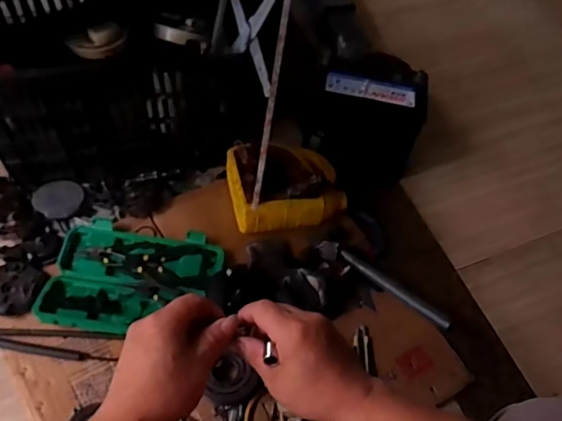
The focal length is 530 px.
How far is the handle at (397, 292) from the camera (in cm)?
96.1
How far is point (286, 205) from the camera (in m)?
0.999
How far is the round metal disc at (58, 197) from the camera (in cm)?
103.8
